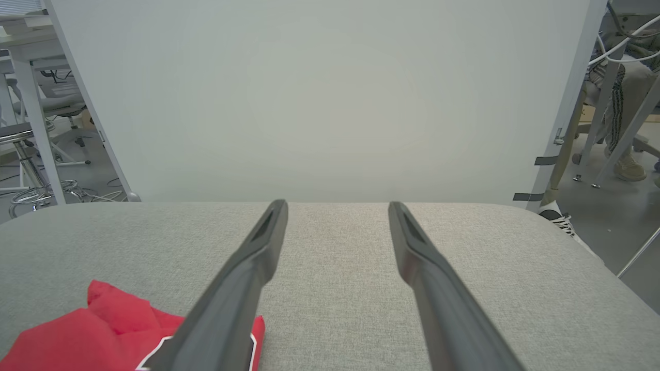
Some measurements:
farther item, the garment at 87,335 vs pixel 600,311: pixel 600,311
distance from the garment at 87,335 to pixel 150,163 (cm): 69.7
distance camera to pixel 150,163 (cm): 77.1
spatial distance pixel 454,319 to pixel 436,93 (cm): 56.2
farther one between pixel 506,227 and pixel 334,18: pixel 334,18
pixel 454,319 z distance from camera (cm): 6.0
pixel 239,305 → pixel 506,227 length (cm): 44.0
